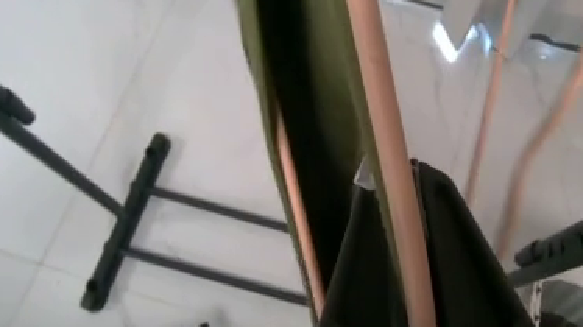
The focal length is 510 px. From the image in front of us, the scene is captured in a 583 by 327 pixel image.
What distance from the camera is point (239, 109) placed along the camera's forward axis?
49.16 inches

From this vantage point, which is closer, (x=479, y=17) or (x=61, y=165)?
(x=61, y=165)

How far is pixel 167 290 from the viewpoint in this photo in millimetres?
1099

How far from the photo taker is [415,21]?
131.8 centimetres

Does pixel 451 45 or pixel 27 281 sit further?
pixel 451 45

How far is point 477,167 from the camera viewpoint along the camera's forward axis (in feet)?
3.83

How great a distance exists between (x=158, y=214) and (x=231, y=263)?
19.9 cm

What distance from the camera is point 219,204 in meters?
1.16

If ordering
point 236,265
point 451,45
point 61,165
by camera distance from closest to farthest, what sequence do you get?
point 61,165
point 236,265
point 451,45

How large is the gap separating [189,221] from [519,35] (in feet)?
2.93

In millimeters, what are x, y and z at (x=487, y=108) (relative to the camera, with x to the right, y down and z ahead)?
(485, -139, 1211)

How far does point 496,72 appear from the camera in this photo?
1.24 meters

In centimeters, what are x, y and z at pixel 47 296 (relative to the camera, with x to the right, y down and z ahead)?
(-49.9, 27.8, 110.4)

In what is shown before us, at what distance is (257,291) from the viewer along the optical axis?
108.5 centimetres

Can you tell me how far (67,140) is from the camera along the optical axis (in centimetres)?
123.2

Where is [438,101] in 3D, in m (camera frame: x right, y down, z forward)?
(0.370, -0.155, 1.239)

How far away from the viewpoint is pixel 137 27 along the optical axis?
1339 millimetres

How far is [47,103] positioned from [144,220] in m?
0.38

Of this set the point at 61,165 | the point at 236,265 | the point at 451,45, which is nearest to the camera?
the point at 61,165

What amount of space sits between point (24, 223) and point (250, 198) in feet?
1.58

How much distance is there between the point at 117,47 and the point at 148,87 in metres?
0.14

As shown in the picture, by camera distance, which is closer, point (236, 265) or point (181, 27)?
point (236, 265)

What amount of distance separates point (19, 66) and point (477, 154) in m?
1.12
